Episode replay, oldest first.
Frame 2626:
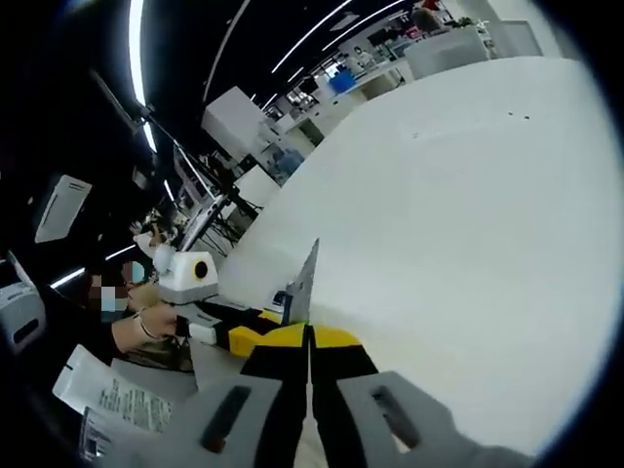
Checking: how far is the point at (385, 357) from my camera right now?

~13.1 cm

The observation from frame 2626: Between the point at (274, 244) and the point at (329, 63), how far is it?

~551.0 cm

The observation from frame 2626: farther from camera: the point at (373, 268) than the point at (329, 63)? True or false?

false

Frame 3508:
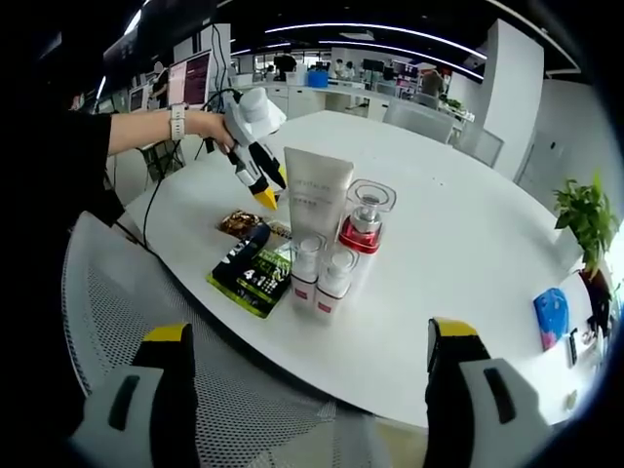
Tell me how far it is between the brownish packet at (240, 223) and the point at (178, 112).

~22.4 cm

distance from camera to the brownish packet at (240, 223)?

~35.9 cm

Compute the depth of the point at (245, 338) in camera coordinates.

~21.5 cm

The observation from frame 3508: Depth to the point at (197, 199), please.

~41.4 cm

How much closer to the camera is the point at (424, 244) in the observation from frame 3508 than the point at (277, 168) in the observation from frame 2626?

330.6 cm

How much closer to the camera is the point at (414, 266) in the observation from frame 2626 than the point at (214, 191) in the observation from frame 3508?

26.5 cm

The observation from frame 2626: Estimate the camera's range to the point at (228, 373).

~22.6 cm

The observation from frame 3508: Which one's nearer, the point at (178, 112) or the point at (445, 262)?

the point at (178, 112)

